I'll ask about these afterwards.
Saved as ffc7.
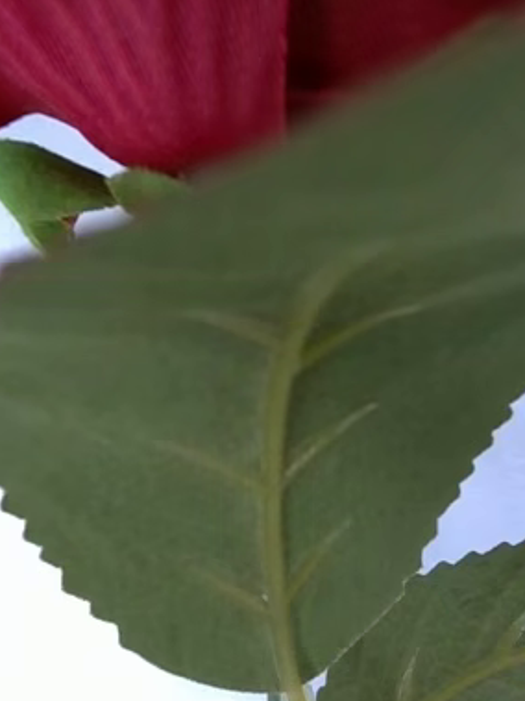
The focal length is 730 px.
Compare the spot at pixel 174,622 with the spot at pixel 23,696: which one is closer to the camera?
spot at pixel 174,622
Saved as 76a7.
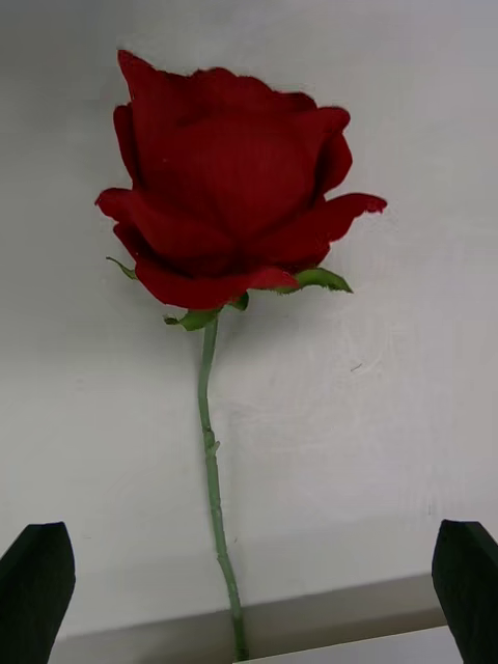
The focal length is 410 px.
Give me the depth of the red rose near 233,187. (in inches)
4.3
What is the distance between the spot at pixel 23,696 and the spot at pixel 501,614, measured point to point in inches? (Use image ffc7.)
4.6
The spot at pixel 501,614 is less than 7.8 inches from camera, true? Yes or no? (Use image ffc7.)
yes
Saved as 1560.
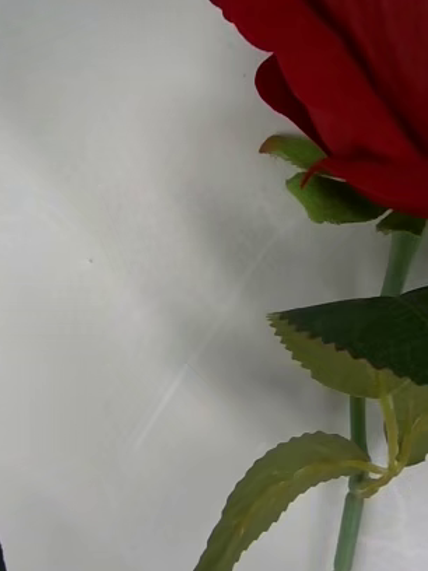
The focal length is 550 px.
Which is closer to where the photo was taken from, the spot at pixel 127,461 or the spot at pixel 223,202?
spot at pixel 223,202
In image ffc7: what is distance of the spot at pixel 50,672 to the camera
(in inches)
6.1
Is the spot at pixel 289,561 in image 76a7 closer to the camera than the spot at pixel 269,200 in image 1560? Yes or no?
no
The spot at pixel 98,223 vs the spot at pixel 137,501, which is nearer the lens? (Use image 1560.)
spot at pixel 98,223
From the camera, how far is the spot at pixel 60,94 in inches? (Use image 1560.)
5.9
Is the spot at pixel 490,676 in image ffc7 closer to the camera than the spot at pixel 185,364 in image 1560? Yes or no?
yes
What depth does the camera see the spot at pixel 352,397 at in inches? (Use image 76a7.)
7.6
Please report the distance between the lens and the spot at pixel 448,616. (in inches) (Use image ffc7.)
3.5
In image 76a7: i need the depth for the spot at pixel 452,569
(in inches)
3.4
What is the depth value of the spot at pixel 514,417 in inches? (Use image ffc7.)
6.1
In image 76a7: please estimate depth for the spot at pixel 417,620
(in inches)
9.1
